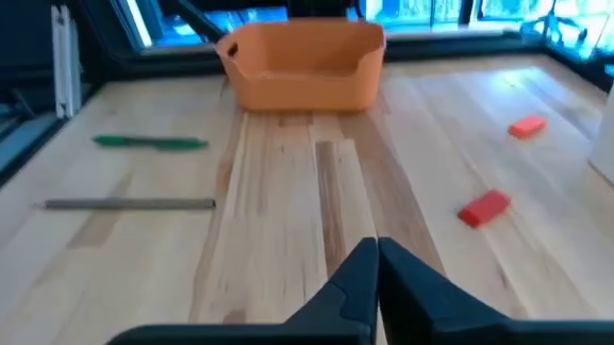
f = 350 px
To fit around the orange bin at x=301, y=63, the fingers should spread 18.4 centimetres.
